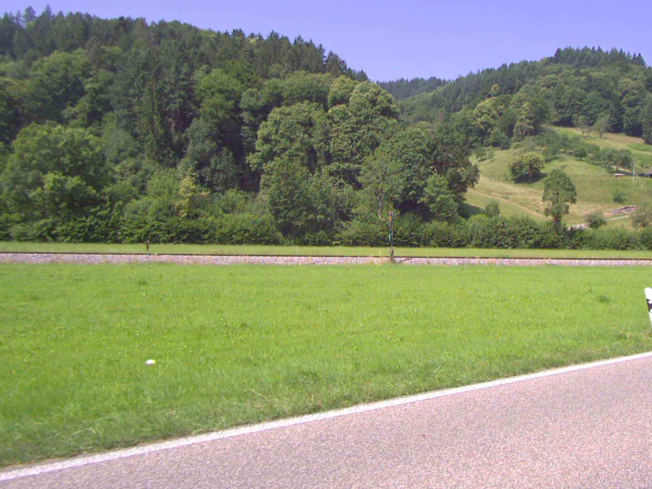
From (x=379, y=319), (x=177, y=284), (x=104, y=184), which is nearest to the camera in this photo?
(x=379, y=319)

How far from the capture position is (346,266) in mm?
34569

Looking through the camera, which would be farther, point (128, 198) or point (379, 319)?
point (128, 198)

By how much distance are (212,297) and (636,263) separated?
42.0 m

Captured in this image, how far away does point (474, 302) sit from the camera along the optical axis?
16.5m

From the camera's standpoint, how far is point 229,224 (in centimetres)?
7365

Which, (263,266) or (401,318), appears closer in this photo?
(401,318)

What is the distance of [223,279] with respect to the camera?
23.6 metres

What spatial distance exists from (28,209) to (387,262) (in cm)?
5869

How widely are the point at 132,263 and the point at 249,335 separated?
27.1 m

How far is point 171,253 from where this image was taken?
40.9 metres

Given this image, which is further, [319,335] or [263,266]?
[263,266]

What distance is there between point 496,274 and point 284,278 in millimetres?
13343

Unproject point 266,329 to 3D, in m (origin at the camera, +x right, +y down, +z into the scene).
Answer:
(-1.43, 2.00, 11.40)

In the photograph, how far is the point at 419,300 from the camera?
54.8 feet

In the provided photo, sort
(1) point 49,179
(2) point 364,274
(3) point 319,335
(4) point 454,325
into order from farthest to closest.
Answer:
1. (1) point 49,179
2. (2) point 364,274
3. (4) point 454,325
4. (3) point 319,335

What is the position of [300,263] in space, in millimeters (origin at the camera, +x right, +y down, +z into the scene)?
(-1980, 1451, 36537)

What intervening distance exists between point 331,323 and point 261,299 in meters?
4.93

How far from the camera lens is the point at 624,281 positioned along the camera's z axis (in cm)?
2526

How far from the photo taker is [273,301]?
16.6m

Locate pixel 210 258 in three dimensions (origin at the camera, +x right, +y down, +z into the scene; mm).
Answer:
(-9984, 1149, 40854)

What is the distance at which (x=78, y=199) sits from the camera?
79.3 meters

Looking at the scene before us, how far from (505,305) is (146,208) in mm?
66236
